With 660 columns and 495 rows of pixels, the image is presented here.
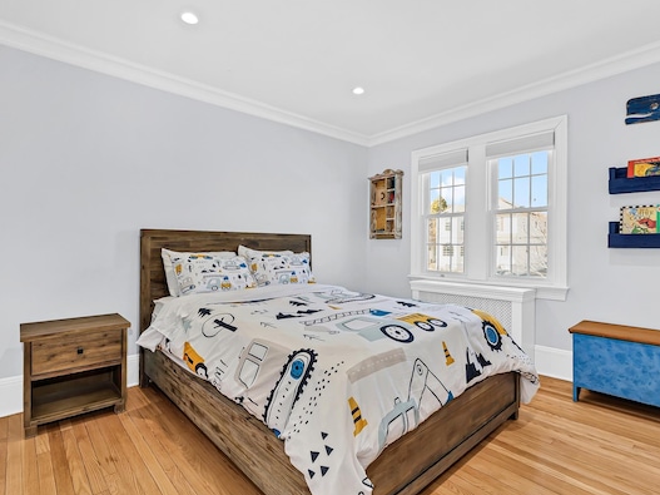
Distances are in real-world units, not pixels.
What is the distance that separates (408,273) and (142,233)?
9.29 feet

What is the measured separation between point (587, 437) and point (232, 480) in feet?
6.71

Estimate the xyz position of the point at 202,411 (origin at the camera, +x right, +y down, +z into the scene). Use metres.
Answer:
(-0.73, 0.94, 2.15)

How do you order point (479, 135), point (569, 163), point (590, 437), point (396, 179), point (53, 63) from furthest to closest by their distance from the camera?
point (396, 179), point (479, 135), point (569, 163), point (53, 63), point (590, 437)

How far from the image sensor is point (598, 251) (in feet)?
9.77

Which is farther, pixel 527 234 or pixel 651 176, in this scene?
pixel 527 234

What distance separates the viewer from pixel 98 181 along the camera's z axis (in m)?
2.84

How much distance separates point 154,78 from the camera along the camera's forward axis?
10.1ft

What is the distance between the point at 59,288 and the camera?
105 inches

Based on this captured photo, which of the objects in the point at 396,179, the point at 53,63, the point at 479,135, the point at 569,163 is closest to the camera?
the point at 53,63

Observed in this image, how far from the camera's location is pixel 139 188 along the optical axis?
3036 millimetres

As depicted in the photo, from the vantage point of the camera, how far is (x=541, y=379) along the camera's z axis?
3.21 metres

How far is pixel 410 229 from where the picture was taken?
4409 mm

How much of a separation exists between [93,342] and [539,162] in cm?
381

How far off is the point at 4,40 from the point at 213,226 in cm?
186

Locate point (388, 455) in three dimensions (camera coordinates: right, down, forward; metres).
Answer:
(0.24, 0.84, 1.52)

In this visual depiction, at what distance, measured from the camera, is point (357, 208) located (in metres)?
4.82

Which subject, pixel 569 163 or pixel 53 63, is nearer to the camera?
pixel 53 63

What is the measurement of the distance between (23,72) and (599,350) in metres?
4.42

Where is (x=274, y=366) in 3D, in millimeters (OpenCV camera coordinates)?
(-245, 530, 1673)

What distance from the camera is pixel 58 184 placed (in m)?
2.67

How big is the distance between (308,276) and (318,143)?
5.49 feet

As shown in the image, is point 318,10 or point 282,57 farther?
point 282,57
